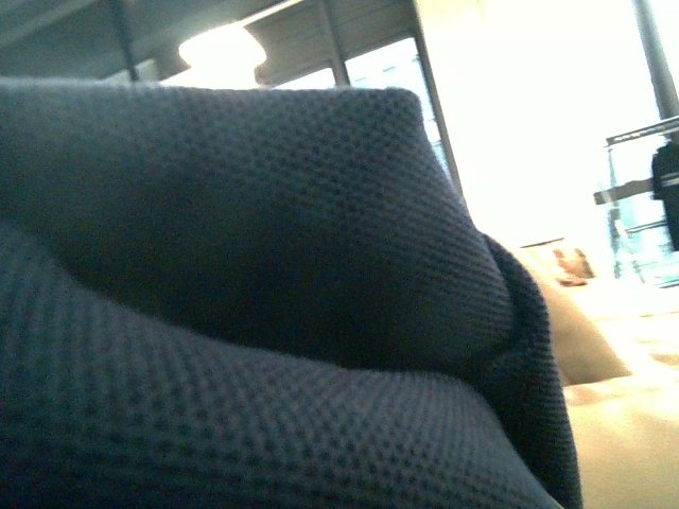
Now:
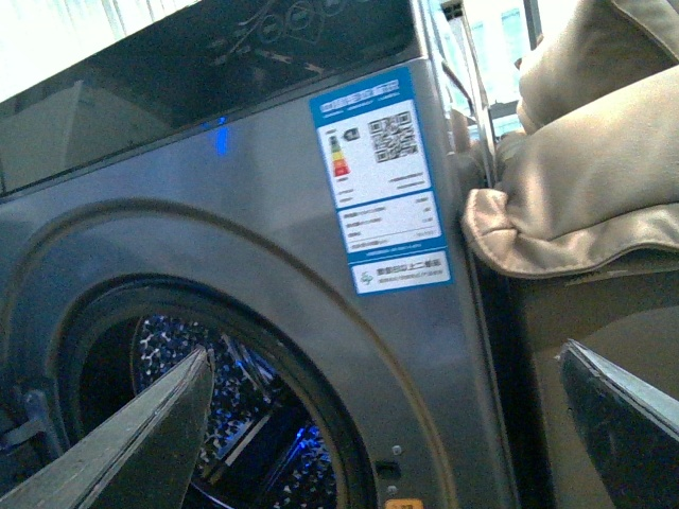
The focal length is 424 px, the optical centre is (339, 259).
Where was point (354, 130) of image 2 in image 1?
out of view
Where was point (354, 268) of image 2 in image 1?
out of view
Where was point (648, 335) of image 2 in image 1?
out of view
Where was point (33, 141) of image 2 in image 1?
out of view
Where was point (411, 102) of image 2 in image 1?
out of view
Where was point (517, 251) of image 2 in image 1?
out of view
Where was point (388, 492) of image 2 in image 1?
out of view
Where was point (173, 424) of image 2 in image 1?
on the gripper
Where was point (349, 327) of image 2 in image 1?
out of view
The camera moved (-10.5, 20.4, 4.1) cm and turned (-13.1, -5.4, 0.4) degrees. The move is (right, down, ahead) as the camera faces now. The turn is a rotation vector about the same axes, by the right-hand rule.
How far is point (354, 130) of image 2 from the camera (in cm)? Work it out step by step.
Same point in image 1: out of view, so can't triangulate
Depth by eye ≈ 25.5 cm
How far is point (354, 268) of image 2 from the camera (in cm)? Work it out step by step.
Same point in image 1: out of view, so can't triangulate
Depth by eye ≈ 27.9 cm
